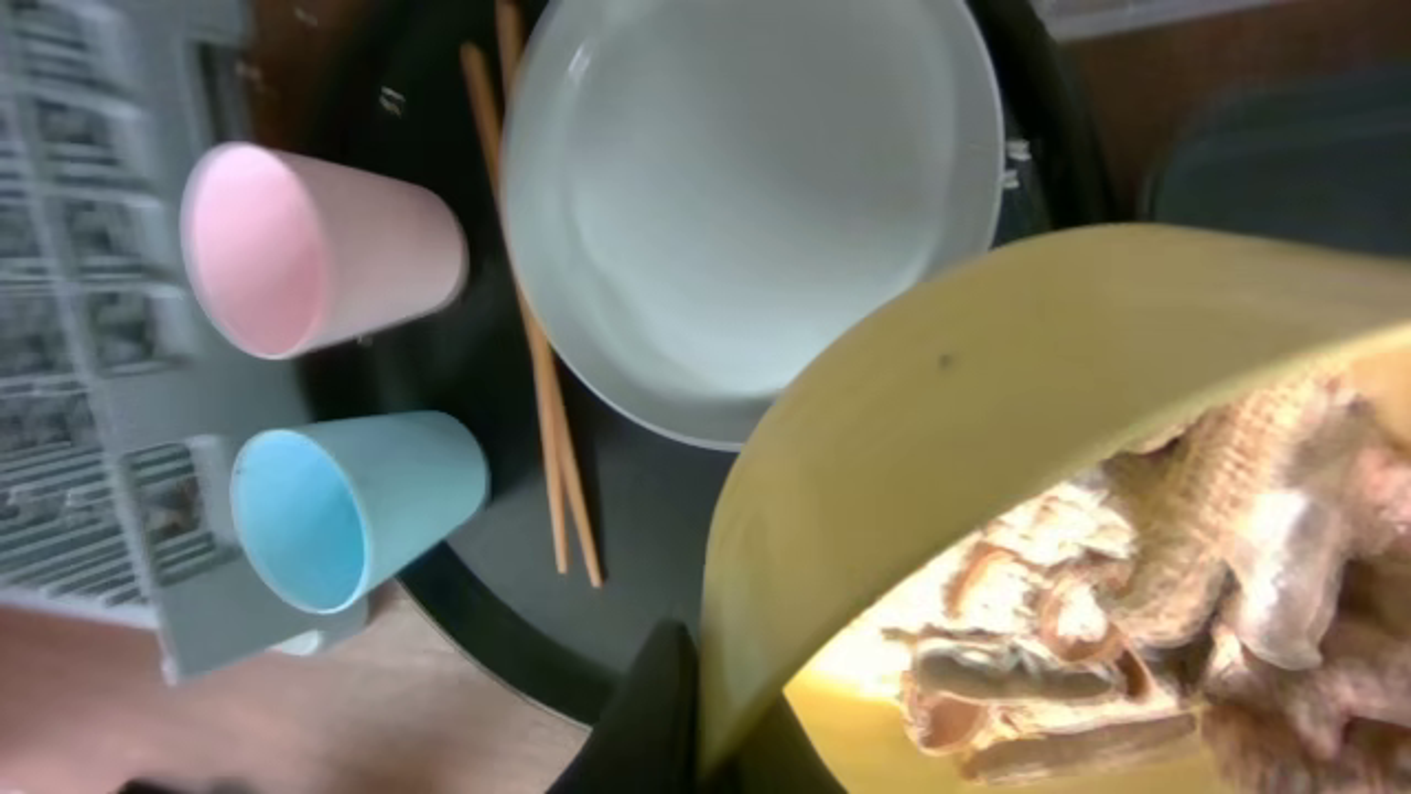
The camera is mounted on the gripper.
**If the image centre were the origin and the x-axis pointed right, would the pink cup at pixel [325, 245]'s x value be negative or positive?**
negative

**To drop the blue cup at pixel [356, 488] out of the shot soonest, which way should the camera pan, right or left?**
right

